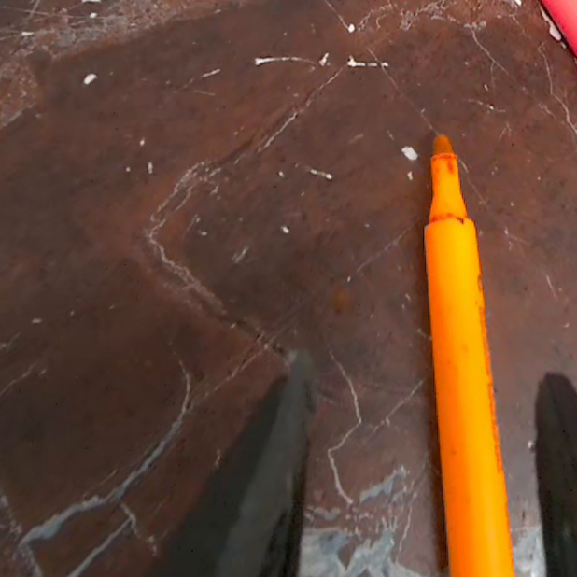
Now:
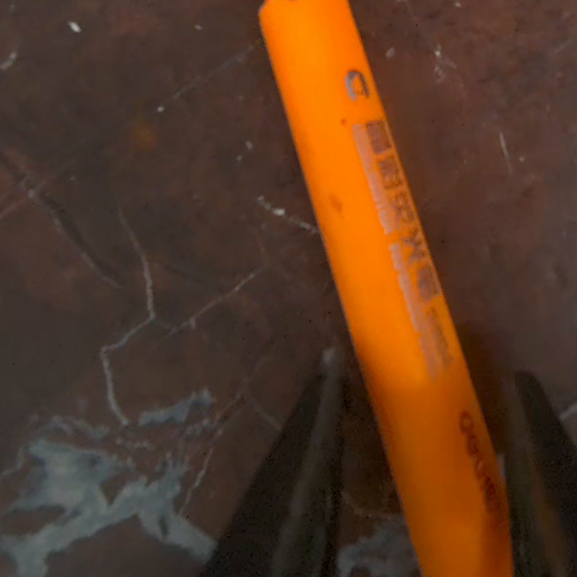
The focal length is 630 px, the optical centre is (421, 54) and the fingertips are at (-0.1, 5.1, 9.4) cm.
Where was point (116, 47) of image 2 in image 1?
[314, 241]
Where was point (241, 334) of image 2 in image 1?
[420, 423]
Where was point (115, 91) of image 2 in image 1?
[317, 269]
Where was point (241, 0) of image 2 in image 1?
[390, 206]
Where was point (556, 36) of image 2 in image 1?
[564, 219]
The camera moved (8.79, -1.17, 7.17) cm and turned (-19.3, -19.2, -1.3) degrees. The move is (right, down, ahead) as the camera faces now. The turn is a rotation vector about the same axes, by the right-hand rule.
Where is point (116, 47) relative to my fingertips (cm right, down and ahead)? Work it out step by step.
Match in image 1: (314, 241)
Lens distortion: small
Corrected for the turn = (314, 241) rotated by (19.3, 19.2, 1.3) degrees = (527, 22)
Shift in x = 527 − 116 = 411 px
Pixels from centre = 527 − 421 = 106 px
Depth = (focal length × move right − pixels from centre × move ahead) ÷ shift = (630 × 8.79 − 106 × 7.17) ÷ 411 = (5537.7 − 760.02) ÷ 411 = 4777.68 ÷ 411 = 11.6 cm
Right of the camera = (x − centre x) × depth ÷ focal length = (116 − 421) × 11.6 ÷ 630 = -5.6 cm
Down from the camera = (y − centre y) × depth ÷ focal length = (47 − 54) × 11.6 ÷ 630 = -0.1 cm
Offset = (right, down, depth) − fingertips = (-5.6, -0.1, 11.6) − (-0.1, 5.1, 9.4) = (-5.5, -5.2, 2.2) cm
Between the fingers? no
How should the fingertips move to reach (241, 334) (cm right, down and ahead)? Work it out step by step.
Match in image 1: (420, 423)
Lens distortion: small
Corrected for the turn = (420, 423) rotated by (19.3, 19.2, 1.3) degrees = (622, 189)
Shift in x = 622 − 241 = 381 px
Pixels from centre = 622 − 421 = 201 px
Depth = (focal length × move right − pixels from centre × move ahead) ÷ shift = (630 × 8.79 − 201 × 7.17) ÷ 381 = (5537.7 − 1441.17) ÷ 381 = 4096.53 ÷ 381 = 10.8 cm
Right of the camera ≈ -3.1 cm
Down from the camera ≈ 4.5 cm
Offset = (right, down, depth) − fingertips = (-3.1, 4.5, 10.8) − (-0.1, 5.1, 9.4) = (-3.0, -0.6, 1.4) cm
Between the fingers? no
